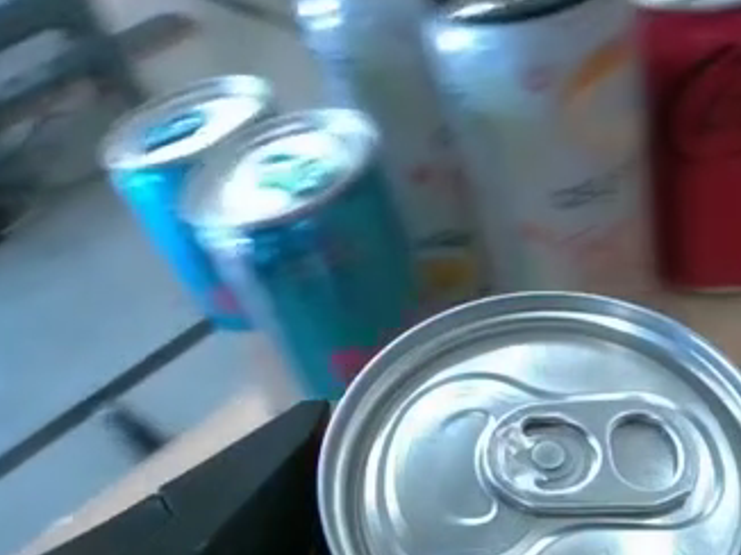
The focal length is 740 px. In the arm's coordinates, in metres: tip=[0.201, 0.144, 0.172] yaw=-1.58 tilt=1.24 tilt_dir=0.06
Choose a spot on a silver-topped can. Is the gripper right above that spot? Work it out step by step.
Silver-topped can: at (530, 28)
Where the gripper would land: (545, 435)
Error right in the picture ≈ 0.007 m (as if seen from straight overhead; perspective puts the point's pixel left of the landing spot)
Error up in the picture ≈ 0.112 m
Picture right, in the arm's axes = (cos(yaw), sin(yaw)) = (cos(-1.58), sin(-1.58)) = (-0.009, -1.000)
Picture up, in the arm's axes = (-sin(yaw), cos(yaw)) = (1.000, -0.009)
Move = error right × picture right + error up × picture up = 0.007 × (-0.009, -1.000) + 0.112 × (1.000, -0.009) = (0.112, -0.008) m
Goal = tip + move = (0.201, 0.144) + (0.112, -0.008) = (0.313, 0.136) m
Length of the move = √(0.112² + (-0.008)²) = 0.112 m
Lined up (within 0.02 m)? 0.112 ≥ 0.02, so no
